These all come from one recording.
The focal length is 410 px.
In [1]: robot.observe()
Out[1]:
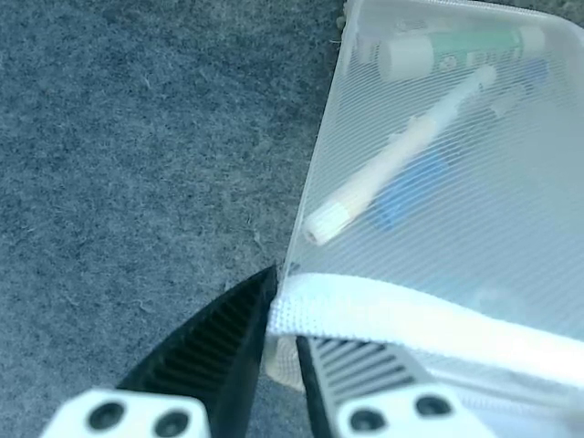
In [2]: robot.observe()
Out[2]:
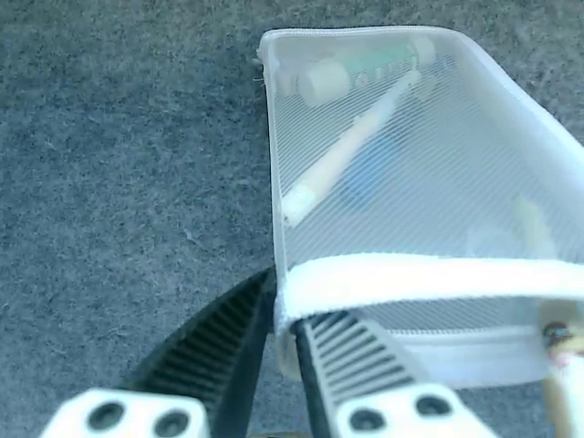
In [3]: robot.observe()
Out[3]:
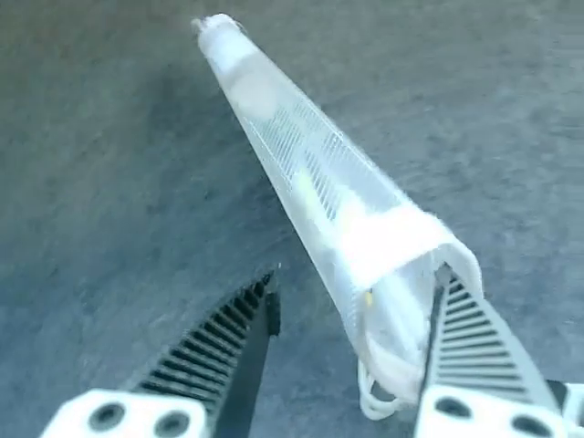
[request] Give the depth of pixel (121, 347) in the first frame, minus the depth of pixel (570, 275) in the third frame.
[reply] -45 mm.
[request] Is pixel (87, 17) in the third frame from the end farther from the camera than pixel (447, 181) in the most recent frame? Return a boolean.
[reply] False
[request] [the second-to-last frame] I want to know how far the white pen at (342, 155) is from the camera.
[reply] Approx. 234 mm.
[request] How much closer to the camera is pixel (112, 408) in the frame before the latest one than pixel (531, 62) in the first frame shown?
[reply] 153 mm.
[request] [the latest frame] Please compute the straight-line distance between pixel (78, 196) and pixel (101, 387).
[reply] Approx. 148 mm.
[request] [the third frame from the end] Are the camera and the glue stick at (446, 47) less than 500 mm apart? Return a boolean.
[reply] True
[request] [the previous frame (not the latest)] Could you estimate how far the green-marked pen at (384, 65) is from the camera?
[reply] Approx. 254 mm.
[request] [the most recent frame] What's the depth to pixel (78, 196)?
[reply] Approx. 333 mm.
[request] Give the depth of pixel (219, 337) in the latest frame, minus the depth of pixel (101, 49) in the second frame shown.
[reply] -175 mm.
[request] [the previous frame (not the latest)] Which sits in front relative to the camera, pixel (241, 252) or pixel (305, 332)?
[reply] Pixel (305, 332).
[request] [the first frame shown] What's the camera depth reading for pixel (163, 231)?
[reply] Approx. 247 mm.
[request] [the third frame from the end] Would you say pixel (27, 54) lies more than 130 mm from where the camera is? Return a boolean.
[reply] True
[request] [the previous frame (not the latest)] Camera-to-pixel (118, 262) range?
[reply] Approx. 276 mm.
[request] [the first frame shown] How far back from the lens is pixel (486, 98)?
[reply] Approx. 223 mm.
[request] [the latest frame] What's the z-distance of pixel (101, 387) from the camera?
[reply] Approx. 295 mm.
